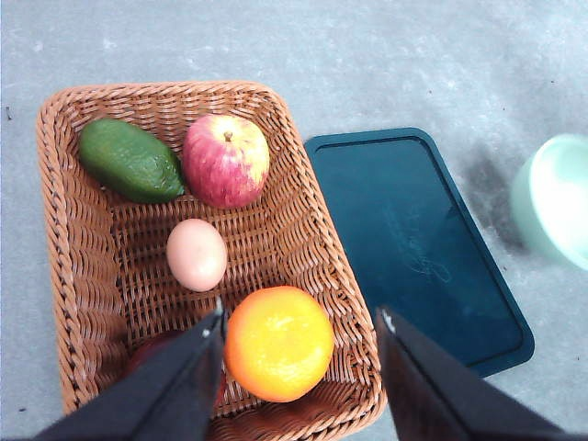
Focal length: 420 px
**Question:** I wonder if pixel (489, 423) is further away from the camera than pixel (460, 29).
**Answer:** no

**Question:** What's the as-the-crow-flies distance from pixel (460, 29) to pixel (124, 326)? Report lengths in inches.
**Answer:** 24 inches

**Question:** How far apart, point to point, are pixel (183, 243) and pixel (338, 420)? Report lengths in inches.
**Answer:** 6 inches

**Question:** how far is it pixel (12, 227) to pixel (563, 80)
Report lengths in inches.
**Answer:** 28 inches

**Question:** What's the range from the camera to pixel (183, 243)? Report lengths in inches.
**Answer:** 12 inches

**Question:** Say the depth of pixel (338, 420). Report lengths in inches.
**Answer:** 10 inches

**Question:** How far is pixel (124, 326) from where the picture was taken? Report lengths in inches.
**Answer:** 12 inches

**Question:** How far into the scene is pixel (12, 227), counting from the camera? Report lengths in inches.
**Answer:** 13 inches

